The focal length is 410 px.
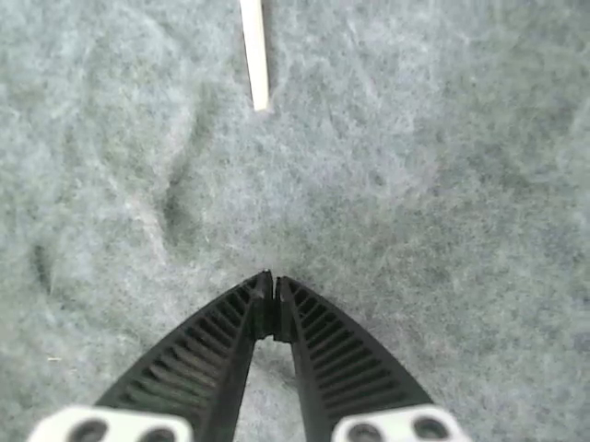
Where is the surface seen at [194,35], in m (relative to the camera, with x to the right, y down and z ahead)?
(-0.032, -0.055, 0.122)

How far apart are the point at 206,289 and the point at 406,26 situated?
0.10m

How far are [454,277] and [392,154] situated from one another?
41 millimetres

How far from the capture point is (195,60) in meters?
0.12

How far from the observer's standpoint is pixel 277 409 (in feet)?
0.43

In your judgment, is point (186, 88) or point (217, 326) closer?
point (217, 326)

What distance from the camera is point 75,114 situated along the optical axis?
0.418 ft

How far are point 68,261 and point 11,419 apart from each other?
0.06m

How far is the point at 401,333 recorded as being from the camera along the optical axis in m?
0.13

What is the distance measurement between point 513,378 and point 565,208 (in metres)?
0.05

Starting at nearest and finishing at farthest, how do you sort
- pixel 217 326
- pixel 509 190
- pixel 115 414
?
pixel 115 414 → pixel 217 326 → pixel 509 190

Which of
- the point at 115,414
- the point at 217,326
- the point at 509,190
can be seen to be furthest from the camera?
the point at 509,190

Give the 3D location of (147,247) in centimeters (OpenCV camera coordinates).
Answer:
(-4.8, 0.8, 12.9)

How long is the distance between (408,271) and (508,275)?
0.03 meters

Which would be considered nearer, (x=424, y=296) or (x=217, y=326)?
(x=217, y=326)

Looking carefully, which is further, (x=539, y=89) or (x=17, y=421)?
(x=17, y=421)

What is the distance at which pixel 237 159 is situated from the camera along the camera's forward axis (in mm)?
125

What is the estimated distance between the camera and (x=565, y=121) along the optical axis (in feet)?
0.38

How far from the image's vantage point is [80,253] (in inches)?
5.16

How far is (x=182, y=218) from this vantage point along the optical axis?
128 mm

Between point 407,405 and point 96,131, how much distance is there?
0.376ft

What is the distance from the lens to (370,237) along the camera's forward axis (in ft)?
0.41

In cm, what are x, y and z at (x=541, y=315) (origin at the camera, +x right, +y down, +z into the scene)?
(7.0, 2.7, 12.2)
